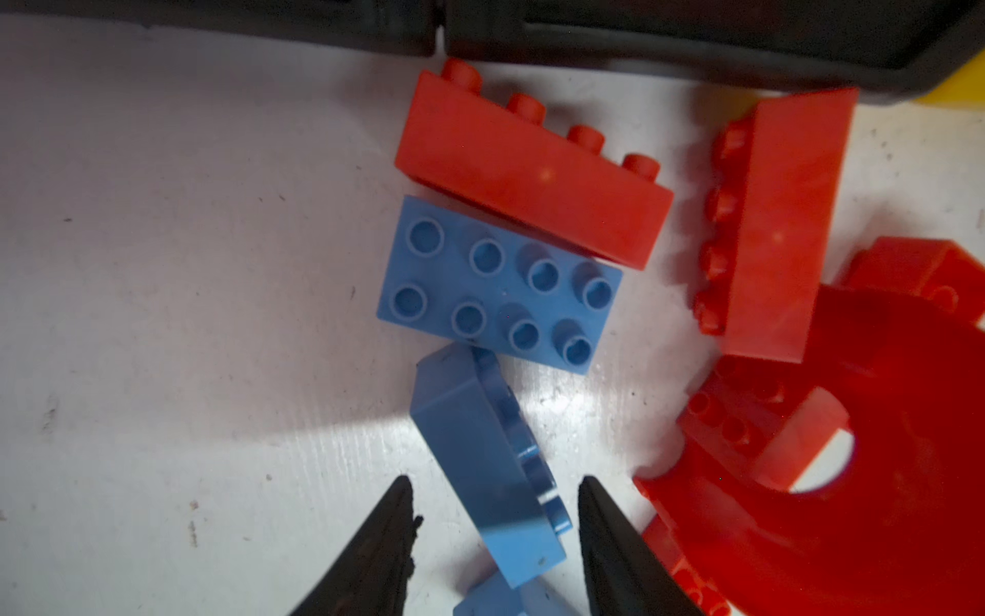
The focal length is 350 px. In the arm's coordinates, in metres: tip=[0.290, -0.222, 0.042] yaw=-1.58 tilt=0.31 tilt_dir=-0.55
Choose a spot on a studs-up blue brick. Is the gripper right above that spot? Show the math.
Studs-up blue brick: at (484, 287)
Spot straight below the gripper: (493, 498)
Offset right in the picture ≈ 0.000 m
Offset up in the picture ≈ 0.054 m
Picture right, in the arm's axes = (cos(yaw), sin(yaw)) = (cos(-1.58), sin(-1.58)) = (-0.009, -1.000)
Picture up, in the arm's axes = (-sin(yaw), cos(yaw)) = (1.000, -0.009)
Move = offset right * picture right + offset up * picture up = 0.000 * (-0.009, -1.000) + 0.054 * (1.000, -0.009) = (0.054, 0.000) m
New position = tip + move = (0.290, -0.222) + (0.054, 0.000) = (0.344, -0.222) m
Length of the move = sqrt(0.054^2 + 0.000^2) = 0.054 m
Lined up (within 0.02 m)? 0.054 >= 0.02, so no
